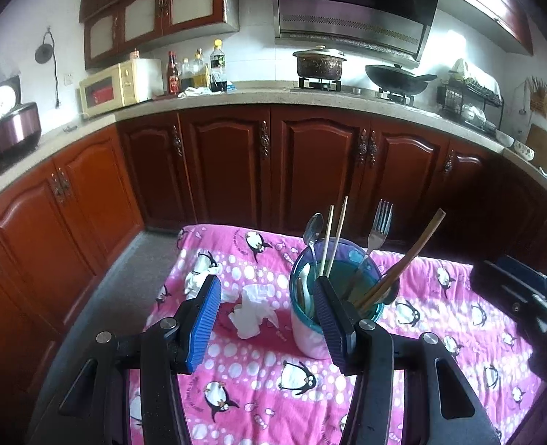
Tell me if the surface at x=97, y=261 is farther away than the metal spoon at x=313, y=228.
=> yes
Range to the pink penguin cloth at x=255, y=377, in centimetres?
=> 25.7
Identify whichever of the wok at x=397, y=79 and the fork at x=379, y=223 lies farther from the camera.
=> wok
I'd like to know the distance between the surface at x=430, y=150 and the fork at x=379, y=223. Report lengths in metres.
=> 0.813
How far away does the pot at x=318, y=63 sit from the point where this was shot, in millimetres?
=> 792
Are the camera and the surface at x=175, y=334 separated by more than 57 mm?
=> yes
